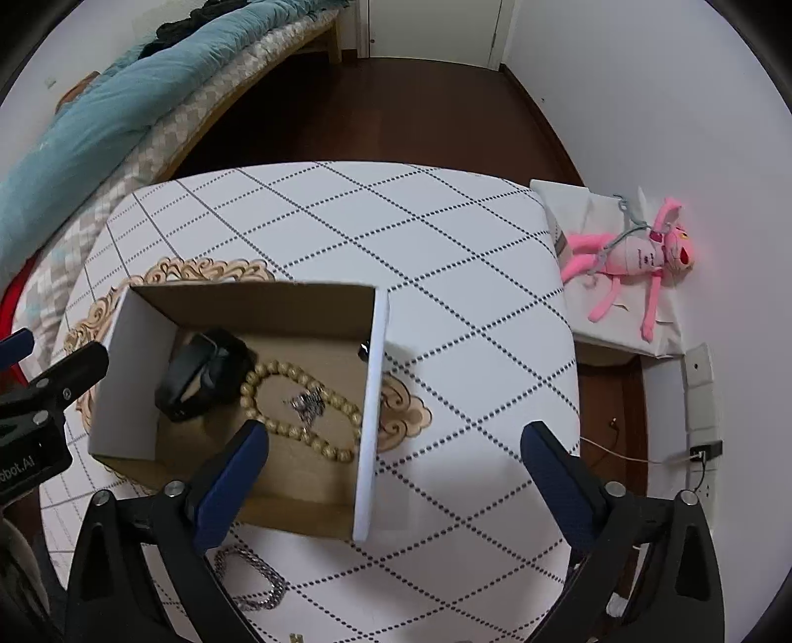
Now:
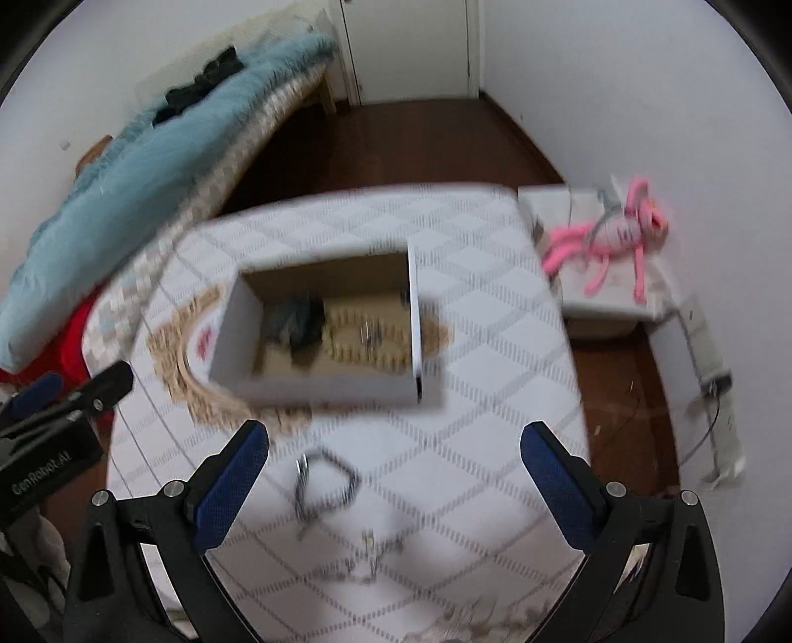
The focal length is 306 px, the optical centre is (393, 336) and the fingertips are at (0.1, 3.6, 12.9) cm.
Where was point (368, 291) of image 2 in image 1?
[316, 334]
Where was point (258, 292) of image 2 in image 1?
[163, 312]
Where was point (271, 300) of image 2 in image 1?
[184, 324]
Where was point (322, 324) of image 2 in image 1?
[243, 380]
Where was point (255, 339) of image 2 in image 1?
[157, 382]
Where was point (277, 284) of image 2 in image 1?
[192, 306]
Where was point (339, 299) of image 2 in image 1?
[275, 339]
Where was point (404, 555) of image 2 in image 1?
out of view
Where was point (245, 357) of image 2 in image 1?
[142, 408]
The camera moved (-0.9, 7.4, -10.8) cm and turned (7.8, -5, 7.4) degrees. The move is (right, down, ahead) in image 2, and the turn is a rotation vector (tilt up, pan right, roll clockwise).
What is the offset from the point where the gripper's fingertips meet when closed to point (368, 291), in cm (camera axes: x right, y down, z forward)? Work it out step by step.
Same point in image 1: (316, 334)
Lens distortion: small
With the camera's turn undone = (316, 334) rotated by (-7.8, 5, -7.4) degrees = (346, 384)
Parallax in y = 384 - 291 = 93 px
Pixels from centre = 384 - 336 = 48 px
Depth = (focal length * move down - pixels from centre * move ahead) / parallax = (306 * 7.4 - 48 * (-10.8)) / 93 = (2264.4 - (-518.4)) / 93 = 2782.8 / 93 = 29.9 cm
Right of the camera = (x - centre x) * depth / focal length = (368 - 393) * 29.9 / 306 = -2.4 cm
Down from the camera = (y - centre y) * depth / focal length = (291 - 336) * 29.9 / 306 = -4.4 cm
From the fingertips = (right, down, depth) - fingertips = (-2.4, -4.4, 29.9) - (0.1, 3.6, 12.9) = (-2.5, -8.0, 17.0) cm
Between the fingers? no
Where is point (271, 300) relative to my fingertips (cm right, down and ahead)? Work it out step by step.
Same point in image 1: (184, 324)
Lens distortion: large, but it mostly cancels out here
With the camera's turn undone = (184, 324) rotated by (-7.8, 5, -7.4) degrees = (222, 389)
Parallax in y = 389 - 300 = 89 px
Pixels from centre = 389 - 336 = 53 px
Depth = (focal length * move down - pixels from centre * move ahead) / parallax = (306 * 7.4 - 53 * (-10.8)) / 89 = (2264.4 - (-572.4)) / 89 = 2836.8 / 89 = 31.9 cm
Right of the camera ≈ -13.6 cm
Down from the camera ≈ -3.9 cm
From the fingertips = (right, down, depth) - fingertips = (-13.6, -3.9, 31.9) - (0.1, 3.6, 12.9) = (-13.7, -7.5, 19.0) cm
Between the fingers? no
